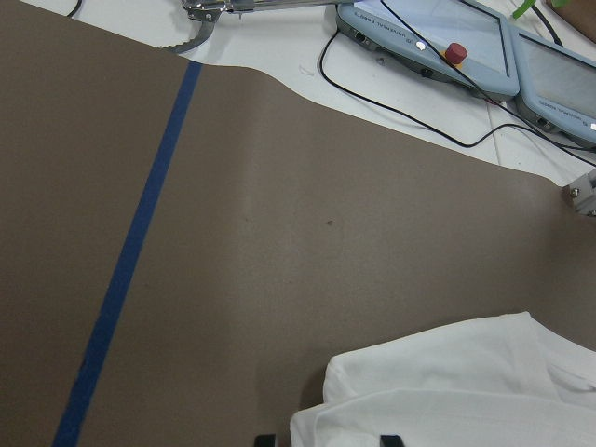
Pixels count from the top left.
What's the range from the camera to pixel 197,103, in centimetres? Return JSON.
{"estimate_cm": 32.1}
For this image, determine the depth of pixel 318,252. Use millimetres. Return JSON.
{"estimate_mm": 293}
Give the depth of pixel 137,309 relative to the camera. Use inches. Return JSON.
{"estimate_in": 9.2}
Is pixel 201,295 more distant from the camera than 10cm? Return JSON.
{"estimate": true}
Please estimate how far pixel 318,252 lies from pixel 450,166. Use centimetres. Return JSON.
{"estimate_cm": 17.0}
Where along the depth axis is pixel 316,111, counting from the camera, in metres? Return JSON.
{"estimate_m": 0.362}
